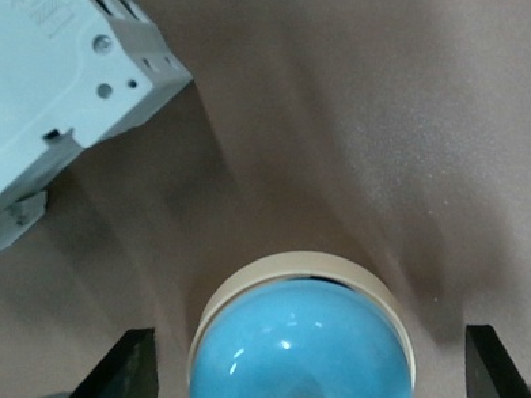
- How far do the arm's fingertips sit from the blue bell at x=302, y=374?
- 4.2 centimeters
